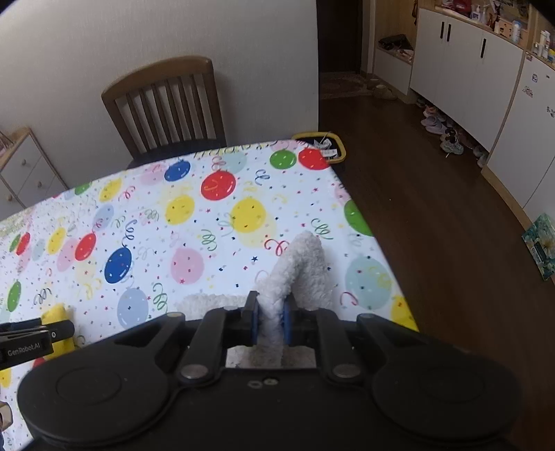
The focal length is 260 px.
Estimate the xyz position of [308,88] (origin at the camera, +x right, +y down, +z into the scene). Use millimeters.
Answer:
(148, -623, 950)

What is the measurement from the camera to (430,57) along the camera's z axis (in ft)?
4.395

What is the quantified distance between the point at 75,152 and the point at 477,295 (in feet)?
6.404

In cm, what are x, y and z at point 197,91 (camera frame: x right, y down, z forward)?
(-27.6, -53.3, 81.1)

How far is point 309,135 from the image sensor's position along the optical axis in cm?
113.8

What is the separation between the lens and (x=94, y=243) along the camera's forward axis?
272 millimetres

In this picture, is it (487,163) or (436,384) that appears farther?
(487,163)

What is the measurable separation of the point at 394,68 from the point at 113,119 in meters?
2.327

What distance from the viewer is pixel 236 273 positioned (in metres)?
0.236

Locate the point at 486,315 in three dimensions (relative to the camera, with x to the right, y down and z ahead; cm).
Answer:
(96.5, 35.3, 83.1)

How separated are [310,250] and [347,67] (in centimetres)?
286.1

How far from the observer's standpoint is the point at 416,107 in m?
1.860

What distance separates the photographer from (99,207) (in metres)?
0.311

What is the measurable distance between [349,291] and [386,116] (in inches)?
80.05

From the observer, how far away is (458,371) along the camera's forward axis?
4.8cm

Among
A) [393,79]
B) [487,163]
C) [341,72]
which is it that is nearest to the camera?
[487,163]

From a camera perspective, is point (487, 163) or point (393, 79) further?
point (393, 79)

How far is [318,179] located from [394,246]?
3.103 feet

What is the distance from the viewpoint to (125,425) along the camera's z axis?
0.111 ft

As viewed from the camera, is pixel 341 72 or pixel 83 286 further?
pixel 341 72

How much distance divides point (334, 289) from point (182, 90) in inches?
36.45

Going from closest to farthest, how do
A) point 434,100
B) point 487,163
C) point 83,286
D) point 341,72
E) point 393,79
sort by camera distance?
point 83,286
point 487,163
point 434,100
point 393,79
point 341,72

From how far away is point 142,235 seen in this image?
0.897ft
